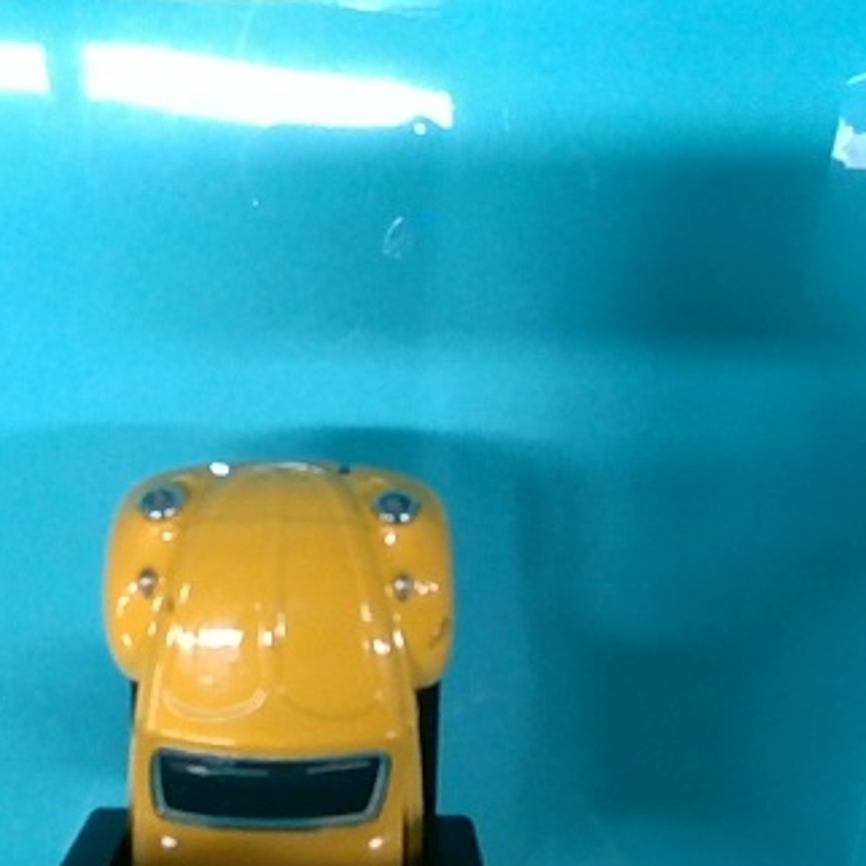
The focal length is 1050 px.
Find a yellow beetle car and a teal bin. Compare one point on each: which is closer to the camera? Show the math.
Yellow beetle car: pixel (278, 595), depth: about 13.2 cm
Teal bin: pixel (716, 213), depth: about 17.4 cm
Compare the depths: 13.2 < 17.4
Closer to the camera: yellow beetle car
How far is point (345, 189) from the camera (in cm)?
17.8
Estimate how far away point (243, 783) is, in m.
0.128
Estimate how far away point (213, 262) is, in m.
0.184
